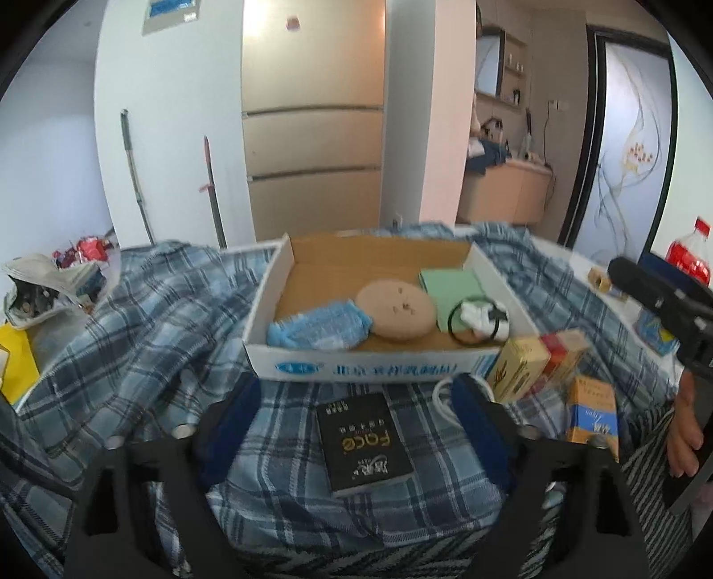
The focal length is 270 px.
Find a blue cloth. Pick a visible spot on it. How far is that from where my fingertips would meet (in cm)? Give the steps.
Where the fingertips would meet: pixel (355, 371), depth ≈ 13.1 cm
Blue cloth: pixel (319, 330), depth ≈ 21.9 cm
Ahead = object depth - fingertip depth = 21.9 - 13.1 = 8.8 cm
Right of the fingertips ≈ -3.0 cm
Down from the fingertips ≈ -1.1 cm
Total distance = √(ahead² + right² + down²) = √(8.8² + (-3.0)² + (-1.1)²) = 9.4 cm
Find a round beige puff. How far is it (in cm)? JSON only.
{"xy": [397, 310], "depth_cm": 25.6}
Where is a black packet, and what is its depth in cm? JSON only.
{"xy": [363, 446], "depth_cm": 14.6}
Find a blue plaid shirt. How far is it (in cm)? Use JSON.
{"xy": [147, 330], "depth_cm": 20.8}
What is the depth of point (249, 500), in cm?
12.0
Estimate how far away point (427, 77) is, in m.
0.892
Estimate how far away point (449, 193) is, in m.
1.252
